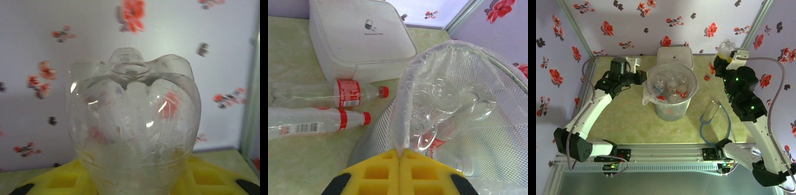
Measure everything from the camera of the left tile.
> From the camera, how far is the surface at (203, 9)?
489 millimetres.
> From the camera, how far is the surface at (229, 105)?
616 millimetres.
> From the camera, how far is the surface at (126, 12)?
501 millimetres.
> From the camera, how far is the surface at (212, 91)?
596 millimetres.
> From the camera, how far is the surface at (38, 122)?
680 millimetres.
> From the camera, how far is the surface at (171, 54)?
548 millimetres.
